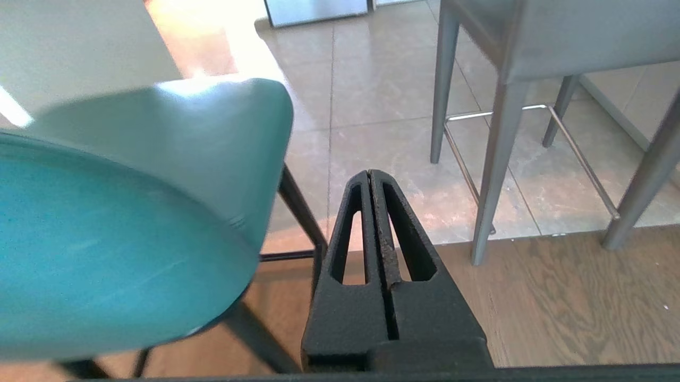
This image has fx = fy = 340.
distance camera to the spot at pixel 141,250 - 20.7 cm
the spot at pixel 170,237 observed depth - 22.1 cm
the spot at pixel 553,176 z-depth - 107.4 cm
